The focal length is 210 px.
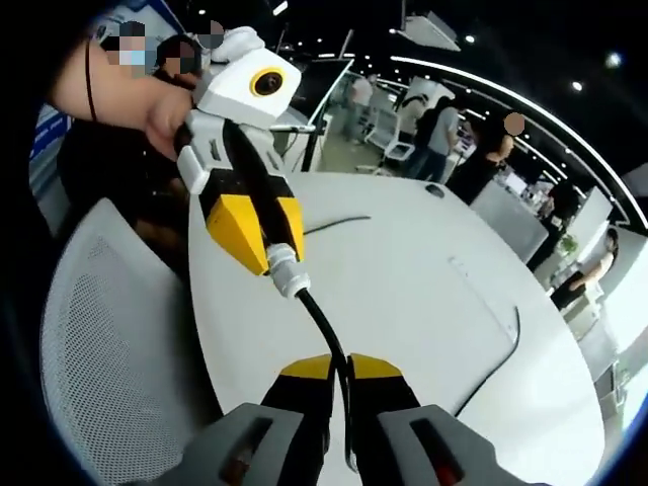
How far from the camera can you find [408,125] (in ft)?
8.234

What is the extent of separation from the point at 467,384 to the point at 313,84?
0.859 meters

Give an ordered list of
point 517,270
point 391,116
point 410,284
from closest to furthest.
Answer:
1. point 410,284
2. point 517,270
3. point 391,116

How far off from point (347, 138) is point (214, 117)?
14.403 feet

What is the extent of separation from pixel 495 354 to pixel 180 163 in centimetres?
56.8

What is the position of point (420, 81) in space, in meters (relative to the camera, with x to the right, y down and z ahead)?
(2.137, -4.176, 3.698)

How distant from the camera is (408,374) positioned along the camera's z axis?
10.51 inches

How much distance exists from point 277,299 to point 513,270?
0.870 metres

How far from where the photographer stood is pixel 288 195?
0.455 ft

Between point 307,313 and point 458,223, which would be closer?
point 307,313

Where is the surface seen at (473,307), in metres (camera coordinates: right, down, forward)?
(0.326, 0.130, 0.412)

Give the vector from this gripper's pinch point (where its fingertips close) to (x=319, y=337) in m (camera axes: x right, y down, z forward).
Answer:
(-0.024, 0.058, 0.154)

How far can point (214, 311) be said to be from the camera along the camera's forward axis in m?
0.258

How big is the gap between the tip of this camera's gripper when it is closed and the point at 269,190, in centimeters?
11.1

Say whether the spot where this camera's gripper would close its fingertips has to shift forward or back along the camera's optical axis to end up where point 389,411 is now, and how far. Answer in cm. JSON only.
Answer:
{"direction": "back", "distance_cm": 7.0}

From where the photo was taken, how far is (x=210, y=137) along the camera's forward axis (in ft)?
0.354

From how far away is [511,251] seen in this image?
30.30 inches

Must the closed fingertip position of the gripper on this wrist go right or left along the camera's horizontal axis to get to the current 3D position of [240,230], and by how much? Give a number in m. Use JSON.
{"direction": "left", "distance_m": 0.052}

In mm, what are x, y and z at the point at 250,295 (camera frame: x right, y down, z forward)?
(-123, 65, 296)

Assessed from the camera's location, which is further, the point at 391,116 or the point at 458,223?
the point at 391,116

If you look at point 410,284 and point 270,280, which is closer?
point 270,280

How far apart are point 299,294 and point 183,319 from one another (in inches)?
10.74

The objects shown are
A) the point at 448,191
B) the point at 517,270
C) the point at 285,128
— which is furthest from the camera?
the point at 448,191

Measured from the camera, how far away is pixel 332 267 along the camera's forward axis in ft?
1.262

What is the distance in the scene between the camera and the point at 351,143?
3.893 meters

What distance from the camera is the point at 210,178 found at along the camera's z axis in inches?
3.96

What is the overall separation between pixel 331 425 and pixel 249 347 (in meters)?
0.143
